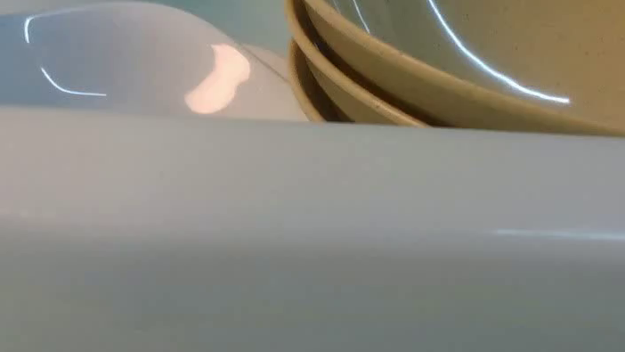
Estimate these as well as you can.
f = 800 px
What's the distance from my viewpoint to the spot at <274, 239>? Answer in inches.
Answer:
5.3 inches or so.
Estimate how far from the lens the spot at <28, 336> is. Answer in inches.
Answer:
That's 6.3 inches.
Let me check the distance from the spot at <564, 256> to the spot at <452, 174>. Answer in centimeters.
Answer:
approx 2.5 centimeters
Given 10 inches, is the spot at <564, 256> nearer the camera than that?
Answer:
Yep
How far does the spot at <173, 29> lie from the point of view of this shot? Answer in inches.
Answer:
12.7 inches.
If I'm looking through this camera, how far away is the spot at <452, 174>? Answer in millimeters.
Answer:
The camera is 144 millimeters from the spot at <452, 174>.
